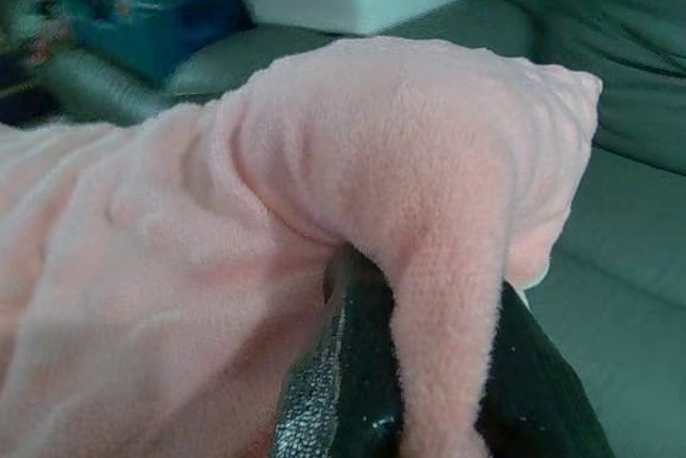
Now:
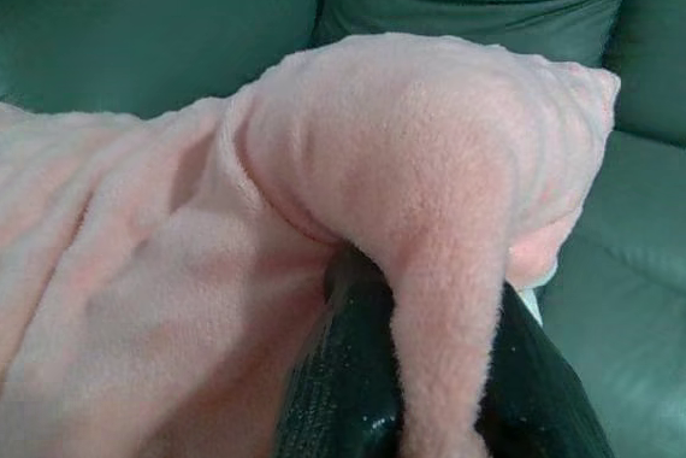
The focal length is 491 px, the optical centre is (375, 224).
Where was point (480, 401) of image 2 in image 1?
on the gripper
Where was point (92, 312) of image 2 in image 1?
hidden
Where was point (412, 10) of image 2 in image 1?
[637, 80]
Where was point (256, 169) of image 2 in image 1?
moved
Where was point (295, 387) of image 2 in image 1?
on the gripper
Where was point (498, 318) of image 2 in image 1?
on the gripper
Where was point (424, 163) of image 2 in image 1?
moved
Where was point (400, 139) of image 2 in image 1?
moved
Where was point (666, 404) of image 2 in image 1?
out of view
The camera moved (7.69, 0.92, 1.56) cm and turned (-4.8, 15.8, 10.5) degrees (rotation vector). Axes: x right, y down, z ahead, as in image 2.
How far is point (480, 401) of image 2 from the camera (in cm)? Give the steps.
Match in image 1: it moves with the camera, so can't triangulate
Depth ~ 5.7 cm
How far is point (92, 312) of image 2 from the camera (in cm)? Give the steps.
Match in image 1: hidden, so can't triangulate
Depth ~ 10.6 cm
